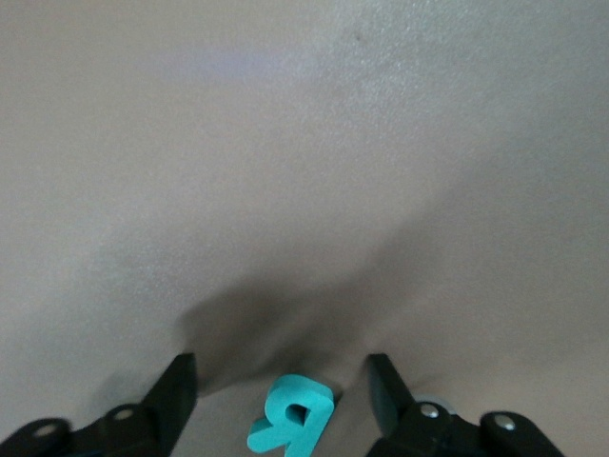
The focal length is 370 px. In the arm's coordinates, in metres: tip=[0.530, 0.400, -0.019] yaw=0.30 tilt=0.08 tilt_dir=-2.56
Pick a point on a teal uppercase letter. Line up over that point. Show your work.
Teal uppercase letter: pixel (299, 407)
Where the gripper would land: (282, 364)
Gap right in the picture ~ 0.008 m
Gap up in the picture ~ -0.010 m
Picture right, in the arm's axes = (cos(yaw), sin(yaw)) = (cos(0.30), sin(0.30)) = (0.955, 0.296)
Picture up, in the arm's axes = (-sin(yaw), cos(yaw)) = (-0.296, 0.955)
Move = gap right * picture right + gap up * picture up = 0.008 * (0.955, 0.296) + (-0.010) * (-0.296, 0.955) = (0.011, -0.007) m
Target = tip + move = (0.530, 0.400) + (0.011, -0.007) = (0.541, 0.393) m
Length of the move = sqrt(0.011**2 + (-0.007)**2) = 0.013 m
Lined up before the move (within 0.02 m)? 0.013 < 0.02, so yes
